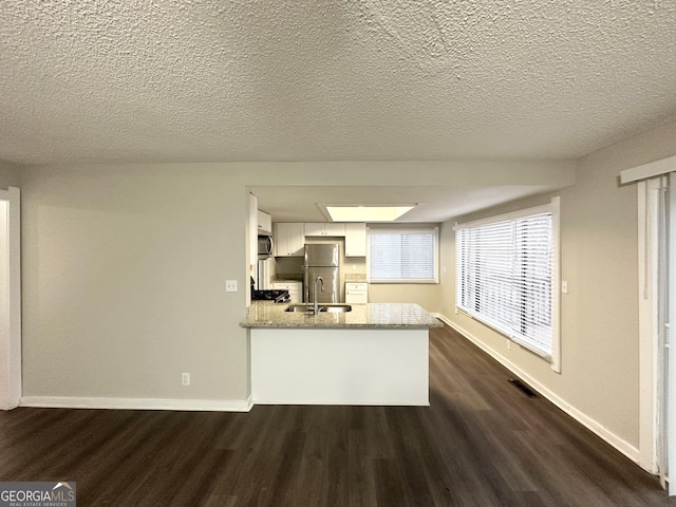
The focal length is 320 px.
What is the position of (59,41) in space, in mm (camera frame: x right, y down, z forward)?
(-1102, -839, 1266)

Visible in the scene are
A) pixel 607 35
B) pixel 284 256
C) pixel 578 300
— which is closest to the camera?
pixel 607 35

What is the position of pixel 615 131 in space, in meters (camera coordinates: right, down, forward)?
(1.93, -0.85, 2.22)

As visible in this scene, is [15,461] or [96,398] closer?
[15,461]

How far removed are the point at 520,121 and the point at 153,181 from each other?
3.05m

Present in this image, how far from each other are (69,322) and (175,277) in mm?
1126

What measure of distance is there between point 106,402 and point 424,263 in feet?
18.7

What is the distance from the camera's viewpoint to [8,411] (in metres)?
3.01

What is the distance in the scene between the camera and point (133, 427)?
2.72 meters

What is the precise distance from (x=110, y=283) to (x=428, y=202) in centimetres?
347

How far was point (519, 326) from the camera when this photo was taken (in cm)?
393

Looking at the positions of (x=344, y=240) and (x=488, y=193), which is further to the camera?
(x=344, y=240)

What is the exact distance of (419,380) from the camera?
123 inches

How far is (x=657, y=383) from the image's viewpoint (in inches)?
84.2

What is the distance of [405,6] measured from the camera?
1.09 metres

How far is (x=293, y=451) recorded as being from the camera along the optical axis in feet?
7.87

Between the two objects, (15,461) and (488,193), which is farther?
(488,193)

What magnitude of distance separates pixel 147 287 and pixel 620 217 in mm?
4040

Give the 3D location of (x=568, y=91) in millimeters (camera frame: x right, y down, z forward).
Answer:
(1187, -834, 1644)

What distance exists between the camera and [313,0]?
1.08m

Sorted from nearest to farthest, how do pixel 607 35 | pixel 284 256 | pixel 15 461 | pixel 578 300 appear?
1. pixel 607 35
2. pixel 15 461
3. pixel 578 300
4. pixel 284 256

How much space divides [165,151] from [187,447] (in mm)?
2359

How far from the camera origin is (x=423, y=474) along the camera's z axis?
7.04ft
